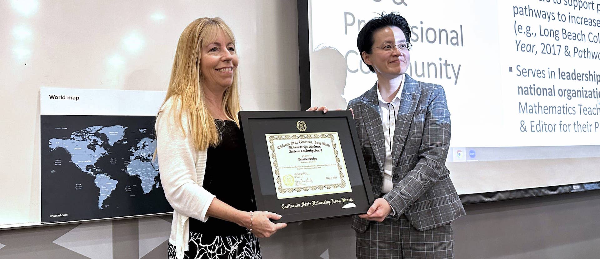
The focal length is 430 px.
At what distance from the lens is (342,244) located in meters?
2.11

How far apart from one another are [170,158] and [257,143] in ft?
0.85

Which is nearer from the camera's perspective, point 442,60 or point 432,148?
point 432,148

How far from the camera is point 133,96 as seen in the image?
65.8 inches

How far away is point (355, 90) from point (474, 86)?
82cm

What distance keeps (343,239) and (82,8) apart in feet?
5.03

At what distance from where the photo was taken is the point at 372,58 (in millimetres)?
1649

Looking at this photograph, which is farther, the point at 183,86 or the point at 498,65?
the point at 498,65

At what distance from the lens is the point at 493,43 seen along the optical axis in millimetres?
2521

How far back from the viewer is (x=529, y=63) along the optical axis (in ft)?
8.76

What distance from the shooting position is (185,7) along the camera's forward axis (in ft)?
5.95

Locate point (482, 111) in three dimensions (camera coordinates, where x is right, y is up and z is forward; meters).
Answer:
(1.05, 0.10, 2.44)

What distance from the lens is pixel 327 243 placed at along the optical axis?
2.08 meters

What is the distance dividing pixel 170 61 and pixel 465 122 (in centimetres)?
159

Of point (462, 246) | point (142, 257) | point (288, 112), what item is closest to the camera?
point (288, 112)

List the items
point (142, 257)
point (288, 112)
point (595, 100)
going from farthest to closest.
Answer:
point (595, 100) → point (142, 257) → point (288, 112)

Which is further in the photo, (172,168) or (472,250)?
(472,250)

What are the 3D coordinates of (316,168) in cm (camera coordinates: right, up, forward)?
(5, -13, 138)

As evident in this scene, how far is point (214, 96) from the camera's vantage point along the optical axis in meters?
1.42

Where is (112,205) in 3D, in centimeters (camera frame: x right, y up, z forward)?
(-71, -29, 161)

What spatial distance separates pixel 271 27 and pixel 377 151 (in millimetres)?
844

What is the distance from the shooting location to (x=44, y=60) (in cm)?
156

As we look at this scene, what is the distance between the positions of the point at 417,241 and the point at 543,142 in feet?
5.45
